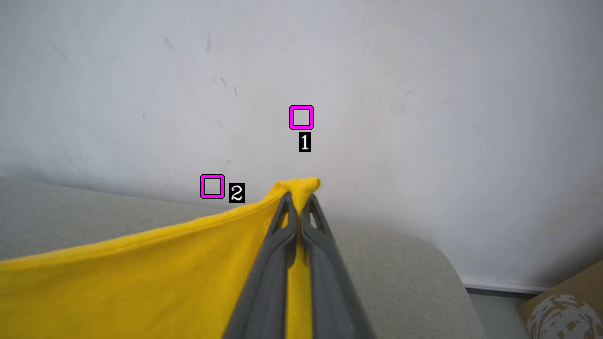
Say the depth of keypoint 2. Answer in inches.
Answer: ~20.7 in
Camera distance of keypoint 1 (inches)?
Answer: ~15.5 in
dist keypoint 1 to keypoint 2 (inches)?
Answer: ~10.8 in
